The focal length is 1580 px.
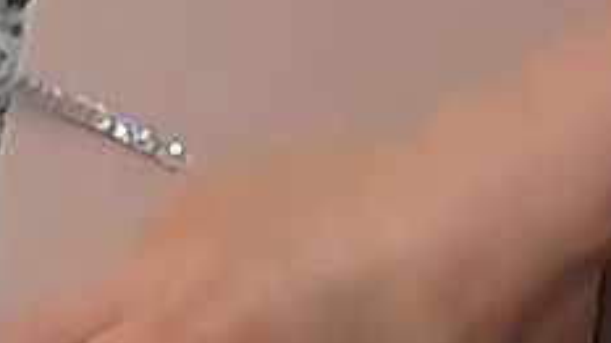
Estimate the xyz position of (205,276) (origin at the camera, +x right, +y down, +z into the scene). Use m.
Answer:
(-0.020, 0.021, 0.315)

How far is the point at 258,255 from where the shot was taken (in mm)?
315

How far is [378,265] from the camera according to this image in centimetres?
31.8

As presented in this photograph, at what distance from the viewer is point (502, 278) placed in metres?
0.324

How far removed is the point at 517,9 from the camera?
443 millimetres

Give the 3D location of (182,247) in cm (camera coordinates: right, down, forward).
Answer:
(-2.5, 1.6, 32.2)

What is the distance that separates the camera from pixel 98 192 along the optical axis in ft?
1.300

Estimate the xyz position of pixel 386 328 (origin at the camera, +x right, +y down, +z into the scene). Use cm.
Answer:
(1.6, 3.1, 31.7)

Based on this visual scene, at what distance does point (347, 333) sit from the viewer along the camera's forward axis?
31.4cm

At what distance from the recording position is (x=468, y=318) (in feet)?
1.057

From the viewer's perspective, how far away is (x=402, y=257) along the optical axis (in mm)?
320

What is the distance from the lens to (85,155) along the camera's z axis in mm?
403
